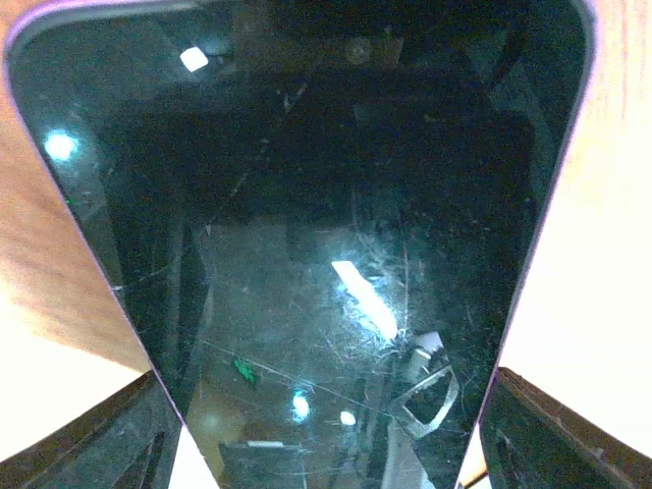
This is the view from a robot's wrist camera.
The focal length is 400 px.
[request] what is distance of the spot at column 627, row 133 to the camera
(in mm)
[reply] 100 mm
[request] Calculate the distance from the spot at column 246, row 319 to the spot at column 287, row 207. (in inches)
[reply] 0.9 in
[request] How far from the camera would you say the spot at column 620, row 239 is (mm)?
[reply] 131 mm
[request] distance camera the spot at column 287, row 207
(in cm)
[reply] 6.5 cm
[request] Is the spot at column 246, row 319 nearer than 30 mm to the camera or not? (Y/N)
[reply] N
